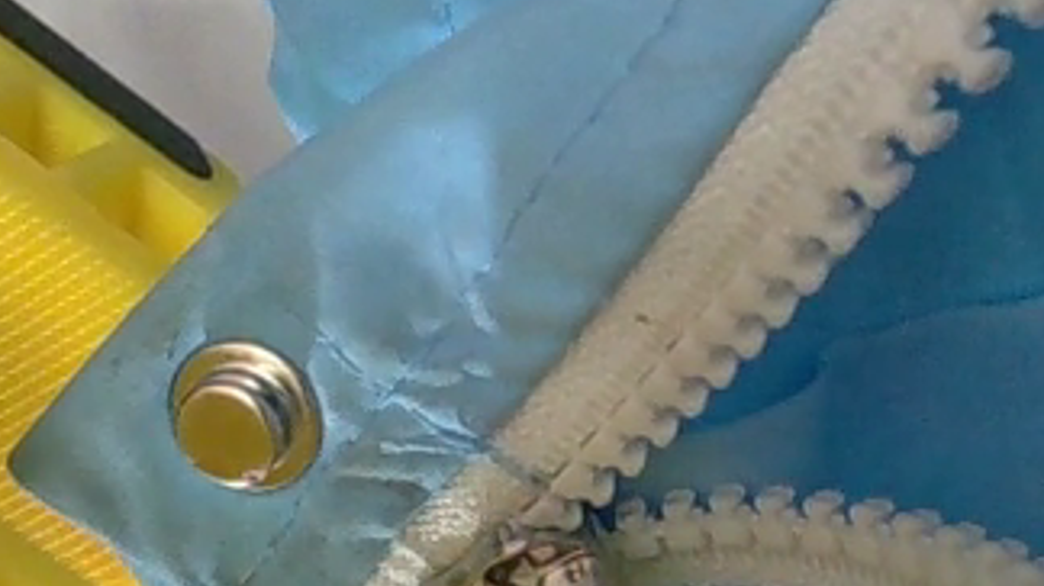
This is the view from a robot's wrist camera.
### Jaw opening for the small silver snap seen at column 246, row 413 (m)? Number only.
0.011

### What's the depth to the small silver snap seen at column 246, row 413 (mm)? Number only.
88

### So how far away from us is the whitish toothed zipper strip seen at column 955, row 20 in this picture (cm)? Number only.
7.0

